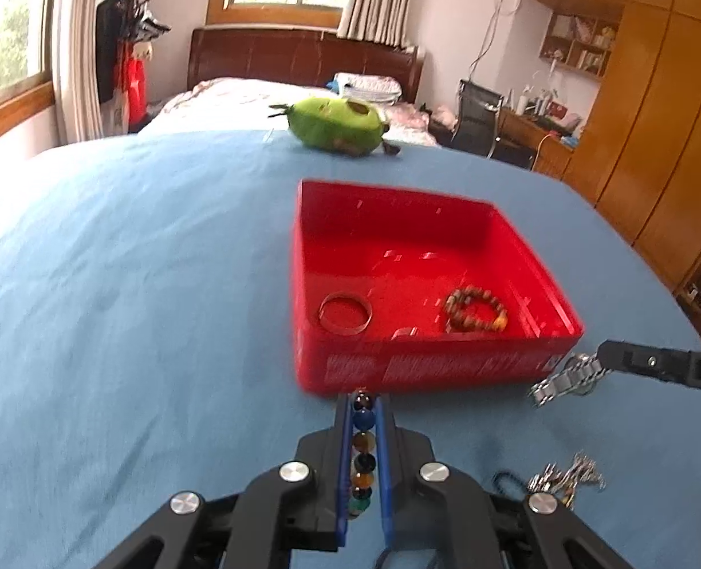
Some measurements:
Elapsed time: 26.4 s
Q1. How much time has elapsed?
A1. The elapsed time is 26.4 s.

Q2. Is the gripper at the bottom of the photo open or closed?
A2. The gripper is closed around a string of beads.

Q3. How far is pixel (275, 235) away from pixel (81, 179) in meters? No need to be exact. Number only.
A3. 0.43

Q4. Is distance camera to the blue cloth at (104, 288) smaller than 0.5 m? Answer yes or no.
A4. yes

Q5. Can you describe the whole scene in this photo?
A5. A gripper reaches over a blue cloth-covered surface, holding a string of multicolored beads in front of a red box with a ring-shaped bangle and a beaded bracelet inside. More jewelry-like items lie to the right, and a green plush-looking object sits behind the box. The background is a bedroom with a bed, a desk with a chair, and wooden cabinets.

